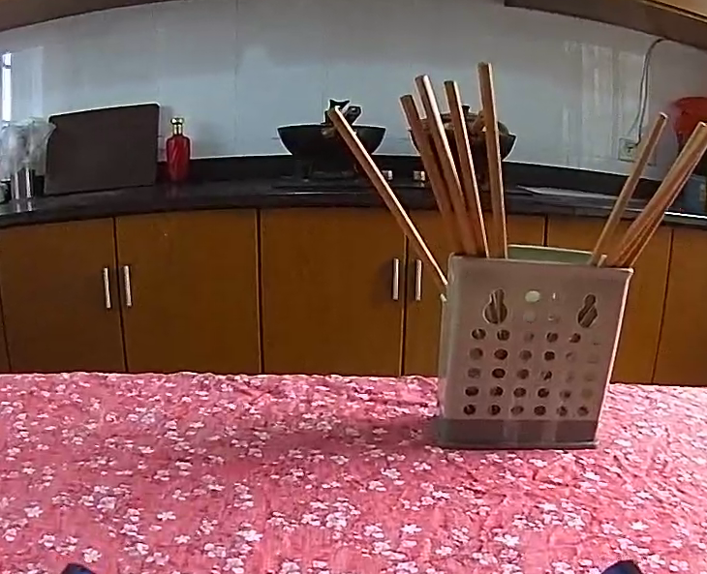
Q1. Can you tell how far the beige perforated utensil holder at pixel (530, 352) is from the camera, in centimetres? Format: JSON
A1. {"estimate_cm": 41.2}

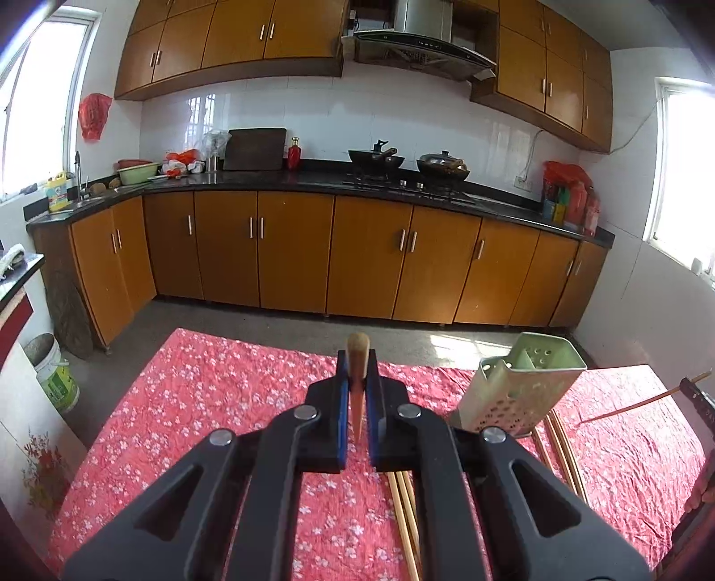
Q2. Can you tell how far the pale green perforated utensil holder at pixel (515, 389) is from the camera, in centimetres? Format: JSON
A2. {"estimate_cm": 24.4}

